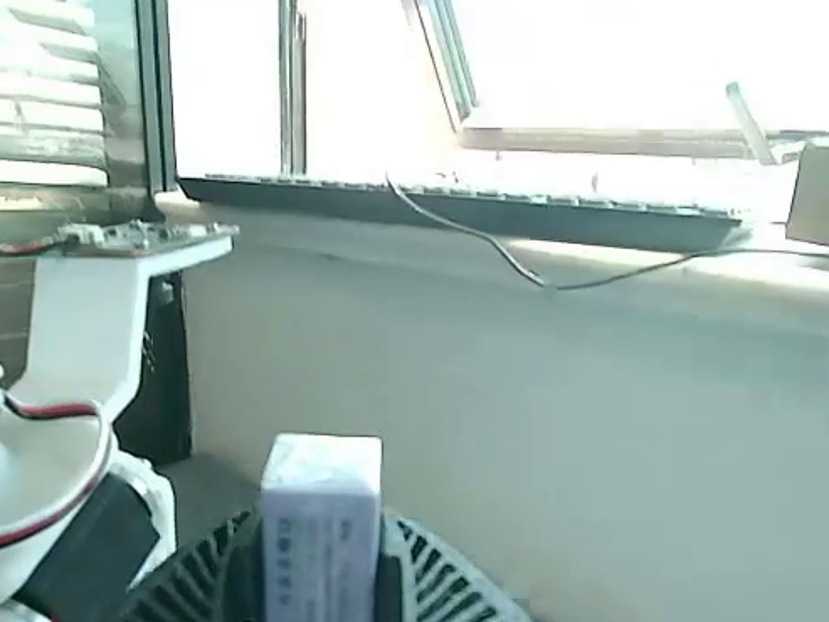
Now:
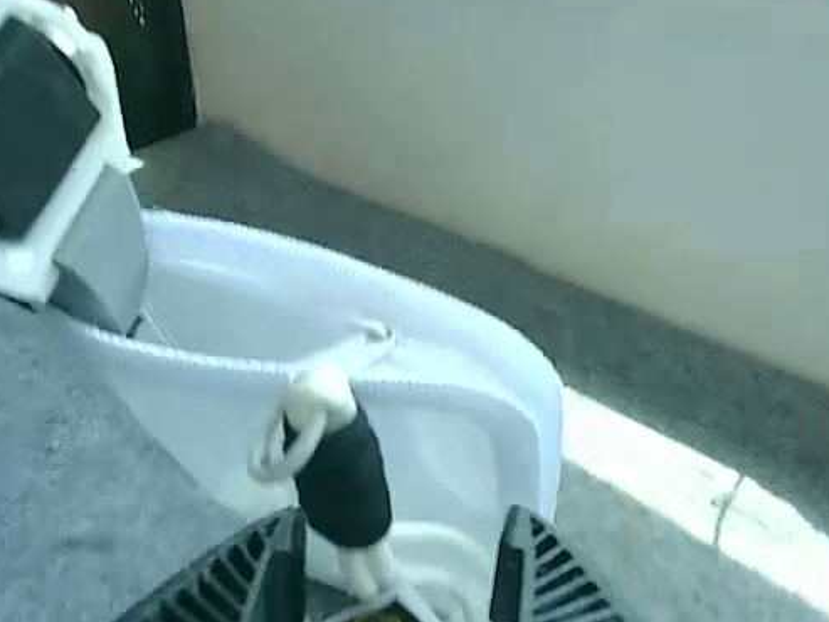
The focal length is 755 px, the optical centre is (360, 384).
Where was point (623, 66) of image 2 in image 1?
[560, 426]
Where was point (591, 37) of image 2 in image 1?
[532, 402]
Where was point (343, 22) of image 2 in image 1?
[325, 379]
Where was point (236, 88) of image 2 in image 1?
[228, 425]
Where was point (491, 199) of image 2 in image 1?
[457, 530]
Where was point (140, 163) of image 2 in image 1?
hidden
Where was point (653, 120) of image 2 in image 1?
[591, 470]
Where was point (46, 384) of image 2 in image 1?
out of view
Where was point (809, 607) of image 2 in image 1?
out of view
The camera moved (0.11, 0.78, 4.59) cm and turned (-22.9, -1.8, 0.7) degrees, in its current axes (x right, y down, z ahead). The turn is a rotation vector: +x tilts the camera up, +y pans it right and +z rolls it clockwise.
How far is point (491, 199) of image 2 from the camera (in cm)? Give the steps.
Match in image 1: (457, 530)
Lens distortion: small
Without the rotation = (457, 530) rotated by (22.9, 1.8, -0.7) degrees = (482, 223)
Parallax in y = 223 - 199 = 24 px
Pixels from centre = 223 - 384 = -161 px
Depth = (focal length * move down - pixels from centre * move ahead) / parallax = (755 * 0.78 - (-161) * 4.59) / 24 = (588.9 - (-738.99)) / 24 = 1327.89 / 24 = 55.3 cm
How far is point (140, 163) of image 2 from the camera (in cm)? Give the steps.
Match in image 1: hidden, so can't triangulate
Estimated depth ≈ 68.6 cm
